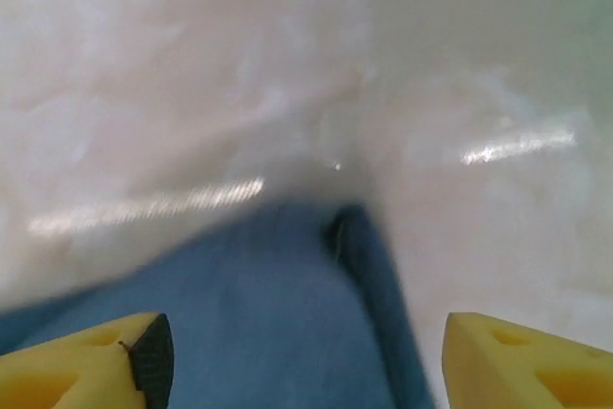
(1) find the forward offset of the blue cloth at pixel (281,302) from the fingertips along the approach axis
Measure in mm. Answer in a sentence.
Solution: In the pointing direction, the distance still to close between the jaws and the blue cloth at pixel (281,302) is 50 mm.
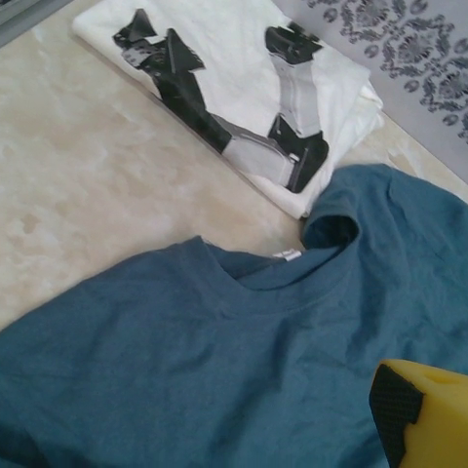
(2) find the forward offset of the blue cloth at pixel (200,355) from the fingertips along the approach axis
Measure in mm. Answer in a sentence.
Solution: In the pointing direction, the distance still to close between the jaws and the blue cloth at pixel (200,355) is 130 mm.
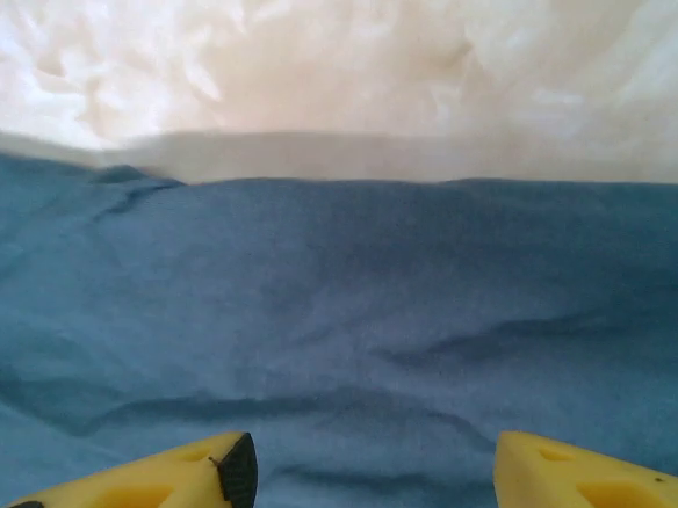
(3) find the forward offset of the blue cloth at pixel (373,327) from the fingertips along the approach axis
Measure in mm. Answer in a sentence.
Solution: In the pointing direction, the distance still to close between the jaws and the blue cloth at pixel (373,327) is 61 mm.
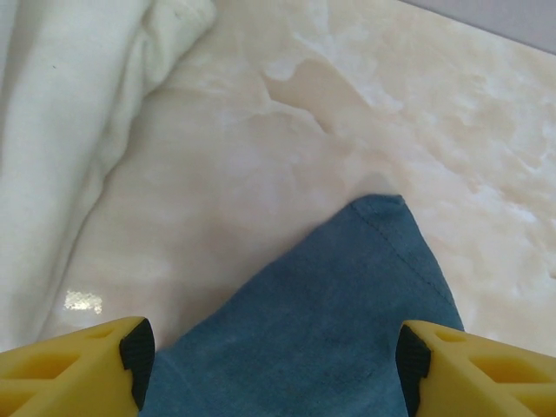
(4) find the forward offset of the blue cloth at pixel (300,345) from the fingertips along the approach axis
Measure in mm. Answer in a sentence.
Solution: In the pointing direction, the distance still to close between the jaws and the blue cloth at pixel (300,345) is 23 mm.
